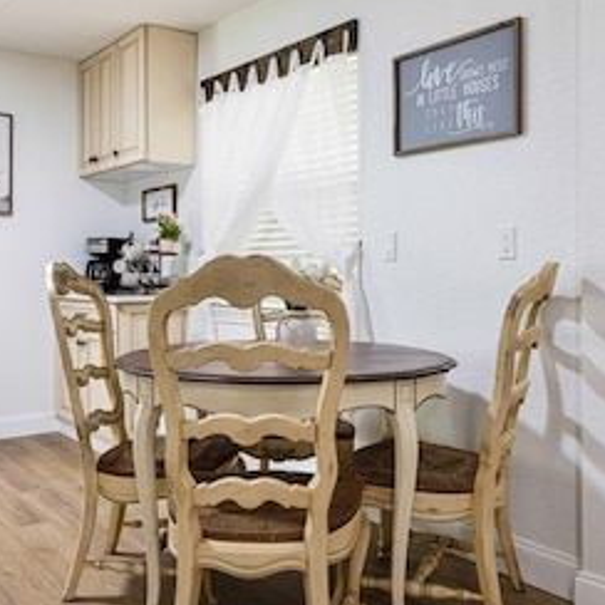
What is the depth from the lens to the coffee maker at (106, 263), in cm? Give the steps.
Edges: (107, 236), (107, 293)
True size parallel to the image plane ≈ 37.4 cm
Size in pixels = 293 - 236 = 57 px
Focal length ≈ 730 px
Depth = focal length * true size / size in pixels = 730 * 37.4 / 57 = 479.0 cm
